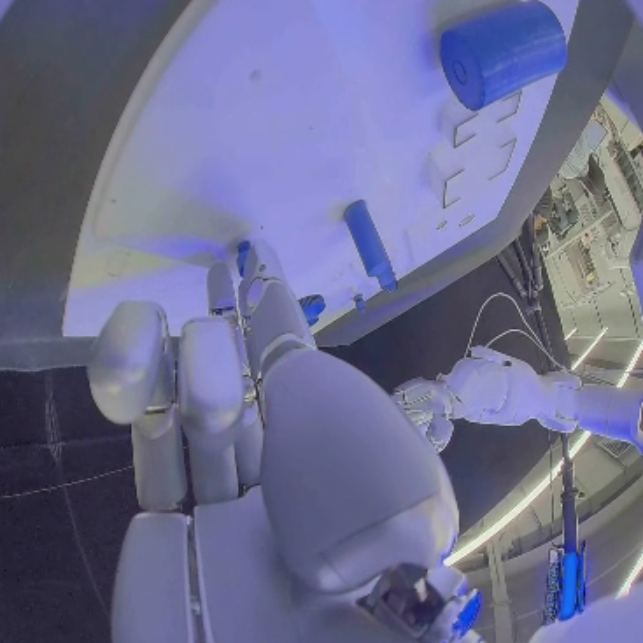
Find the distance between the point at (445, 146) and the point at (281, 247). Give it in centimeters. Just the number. 12.6
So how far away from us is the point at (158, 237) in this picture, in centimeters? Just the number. 9.9
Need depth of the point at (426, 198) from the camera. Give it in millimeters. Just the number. 187
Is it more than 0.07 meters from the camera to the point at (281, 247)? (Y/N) Y
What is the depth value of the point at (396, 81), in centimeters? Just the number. 8.7
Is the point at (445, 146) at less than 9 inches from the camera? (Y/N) Y
